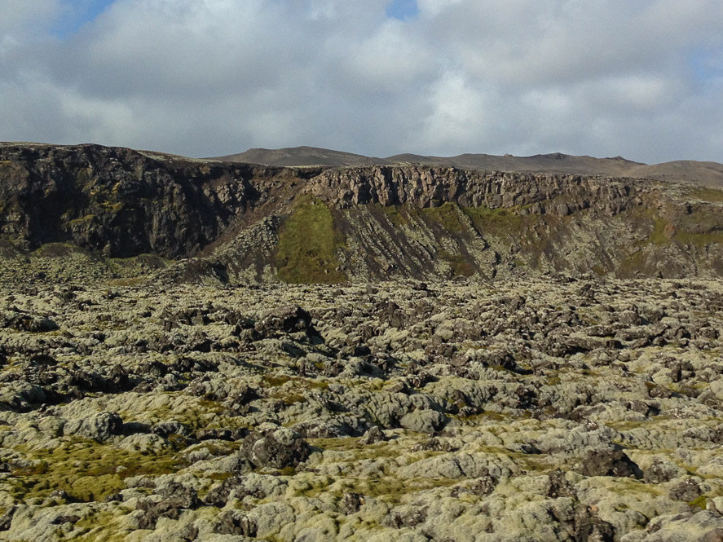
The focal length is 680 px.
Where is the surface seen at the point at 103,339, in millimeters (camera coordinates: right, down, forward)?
(-22022, 5844, 61210)

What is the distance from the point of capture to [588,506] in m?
25.0

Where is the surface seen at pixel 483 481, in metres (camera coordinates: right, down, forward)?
(5.05, 8.59, 27.85)

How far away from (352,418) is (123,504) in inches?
608

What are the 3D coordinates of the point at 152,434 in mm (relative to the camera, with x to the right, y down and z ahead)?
(-11022, 8700, 37901)

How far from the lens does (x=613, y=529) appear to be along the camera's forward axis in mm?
23535

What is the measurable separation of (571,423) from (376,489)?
15188mm

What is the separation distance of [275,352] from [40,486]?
25238 millimetres

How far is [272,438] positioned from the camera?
109ft

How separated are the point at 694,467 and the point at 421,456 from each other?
490 inches

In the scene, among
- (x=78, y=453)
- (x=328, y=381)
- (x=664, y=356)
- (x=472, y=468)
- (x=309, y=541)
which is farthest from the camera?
(x=664, y=356)

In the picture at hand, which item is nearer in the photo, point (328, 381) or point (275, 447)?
point (275, 447)

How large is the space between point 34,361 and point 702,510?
148 ft

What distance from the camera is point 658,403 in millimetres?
42725

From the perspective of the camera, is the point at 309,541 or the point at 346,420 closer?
the point at 309,541

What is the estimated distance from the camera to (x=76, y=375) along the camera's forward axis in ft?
153

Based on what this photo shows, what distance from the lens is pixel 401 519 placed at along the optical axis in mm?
25190

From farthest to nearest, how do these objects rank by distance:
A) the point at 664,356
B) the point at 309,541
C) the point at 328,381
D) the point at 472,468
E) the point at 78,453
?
the point at 664,356 → the point at 328,381 → the point at 78,453 → the point at 472,468 → the point at 309,541

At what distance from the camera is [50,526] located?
26376 mm

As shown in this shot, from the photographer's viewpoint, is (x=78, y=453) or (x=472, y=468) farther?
(x=78, y=453)

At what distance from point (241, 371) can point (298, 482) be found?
2134 centimetres

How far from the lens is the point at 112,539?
24.9m

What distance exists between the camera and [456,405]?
44.6 metres
